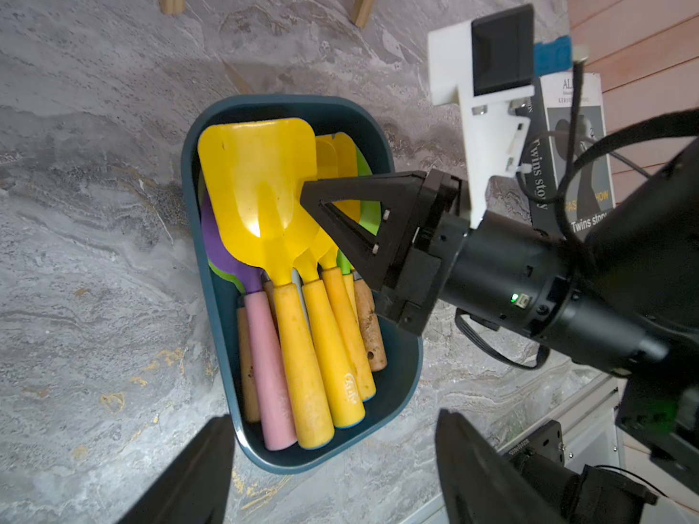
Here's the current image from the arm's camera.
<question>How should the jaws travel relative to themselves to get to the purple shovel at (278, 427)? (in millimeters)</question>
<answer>Left by 38 mm, down by 112 mm, forward by 79 mm.</answer>
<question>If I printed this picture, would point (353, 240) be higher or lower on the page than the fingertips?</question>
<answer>Higher.</answer>
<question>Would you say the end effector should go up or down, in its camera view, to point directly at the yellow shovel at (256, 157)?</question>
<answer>Up.</answer>
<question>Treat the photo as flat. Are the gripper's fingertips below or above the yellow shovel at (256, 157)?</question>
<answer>Below.</answer>
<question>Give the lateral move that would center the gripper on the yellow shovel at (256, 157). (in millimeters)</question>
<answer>Left by 48 mm.</answer>
